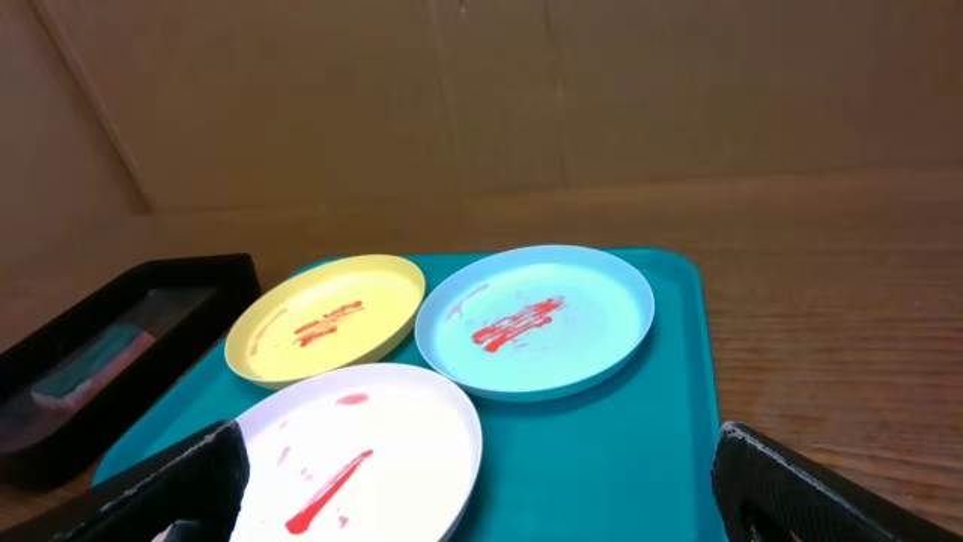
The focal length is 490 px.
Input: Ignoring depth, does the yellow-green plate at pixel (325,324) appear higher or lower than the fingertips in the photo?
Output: In the photo, the yellow-green plate at pixel (325,324) appears higher than the fingertips.
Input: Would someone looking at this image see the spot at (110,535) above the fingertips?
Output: No.
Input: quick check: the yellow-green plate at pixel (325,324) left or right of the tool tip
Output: Pretty sure it's left.
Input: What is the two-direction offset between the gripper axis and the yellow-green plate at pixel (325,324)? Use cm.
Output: It's 14.6 cm to the left and 16.9 cm down.
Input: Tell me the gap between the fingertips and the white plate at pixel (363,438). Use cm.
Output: Estimated at 25.3 cm.
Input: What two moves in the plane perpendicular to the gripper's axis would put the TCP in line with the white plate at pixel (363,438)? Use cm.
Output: Aligning the claw with the white plate at pixel (363,438) in the tool frame takes 7.7 cm to the left and 16.5 cm down.
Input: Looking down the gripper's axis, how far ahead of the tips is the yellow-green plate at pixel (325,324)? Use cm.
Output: 32.6 cm along the approach axis.
